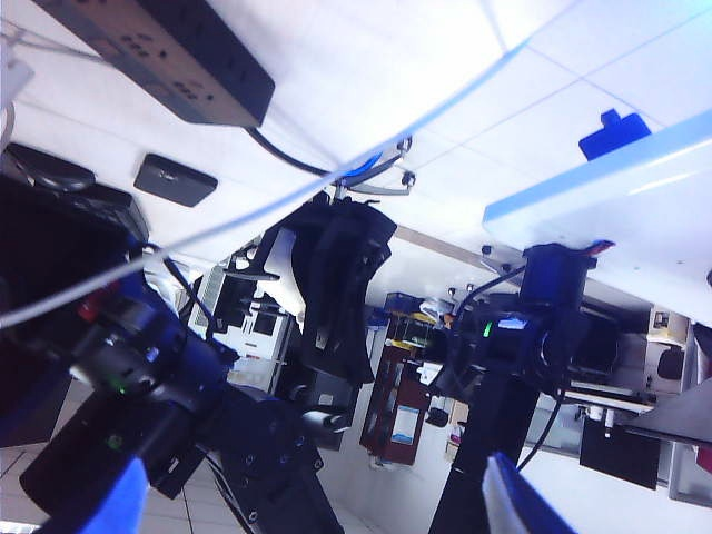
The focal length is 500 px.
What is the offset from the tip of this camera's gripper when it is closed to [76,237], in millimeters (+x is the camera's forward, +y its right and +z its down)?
(120, -112, -49)

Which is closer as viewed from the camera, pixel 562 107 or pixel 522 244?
pixel 522 244

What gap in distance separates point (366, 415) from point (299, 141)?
6008 mm

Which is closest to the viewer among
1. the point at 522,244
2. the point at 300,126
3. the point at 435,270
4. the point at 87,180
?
the point at 300,126

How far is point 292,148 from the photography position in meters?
0.448

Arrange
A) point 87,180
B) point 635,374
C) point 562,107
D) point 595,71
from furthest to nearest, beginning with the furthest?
point 635,374, point 562,107, point 595,71, point 87,180

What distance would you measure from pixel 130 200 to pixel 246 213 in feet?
0.737

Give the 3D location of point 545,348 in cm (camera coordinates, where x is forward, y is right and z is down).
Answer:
(47.9, 17.3, 7.9)

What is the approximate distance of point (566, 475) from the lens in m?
4.089

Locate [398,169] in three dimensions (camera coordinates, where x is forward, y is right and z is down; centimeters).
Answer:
(245.7, 17.7, -46.6)

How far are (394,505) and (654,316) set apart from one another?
3901 millimetres

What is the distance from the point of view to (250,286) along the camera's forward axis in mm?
4038

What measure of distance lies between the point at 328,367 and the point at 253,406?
5.774ft

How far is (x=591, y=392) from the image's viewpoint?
386.0 centimetres

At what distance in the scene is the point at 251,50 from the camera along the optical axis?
12.31 inches

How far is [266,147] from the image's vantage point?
0.403 m

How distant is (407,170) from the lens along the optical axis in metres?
2.449

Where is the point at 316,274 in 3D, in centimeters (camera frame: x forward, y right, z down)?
(201.7, -18.4, 3.5)

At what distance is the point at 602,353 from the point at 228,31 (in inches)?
162.59

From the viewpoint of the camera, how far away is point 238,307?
4.045m

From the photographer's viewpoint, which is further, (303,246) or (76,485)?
(303,246)

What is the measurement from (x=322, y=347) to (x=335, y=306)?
17.4 cm

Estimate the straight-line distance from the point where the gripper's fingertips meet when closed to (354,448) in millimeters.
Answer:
6806

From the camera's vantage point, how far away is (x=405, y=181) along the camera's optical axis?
2536 mm

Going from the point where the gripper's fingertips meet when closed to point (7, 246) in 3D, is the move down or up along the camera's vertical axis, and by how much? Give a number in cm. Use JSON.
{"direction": "up", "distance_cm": 4.5}

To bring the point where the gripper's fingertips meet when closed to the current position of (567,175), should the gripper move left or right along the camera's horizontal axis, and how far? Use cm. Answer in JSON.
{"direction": "right", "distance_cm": 18.0}

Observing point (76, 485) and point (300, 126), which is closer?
point (76, 485)
